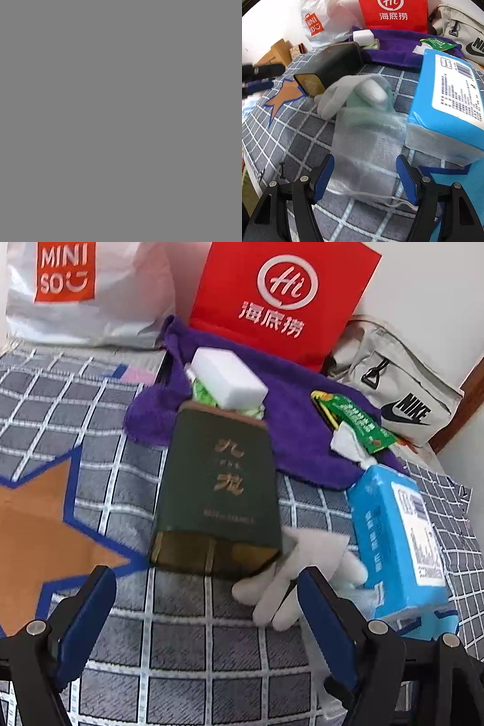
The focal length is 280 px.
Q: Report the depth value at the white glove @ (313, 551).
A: 20.0 centimetres
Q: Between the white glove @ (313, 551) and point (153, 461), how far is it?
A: 15.7 centimetres
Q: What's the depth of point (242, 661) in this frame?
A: 17.0 centimetres
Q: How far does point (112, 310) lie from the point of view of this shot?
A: 26.8 centimetres
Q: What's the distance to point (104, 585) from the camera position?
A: 9.1 centimetres
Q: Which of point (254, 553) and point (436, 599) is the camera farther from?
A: Point (436, 599)
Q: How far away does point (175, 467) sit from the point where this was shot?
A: 17.4 centimetres
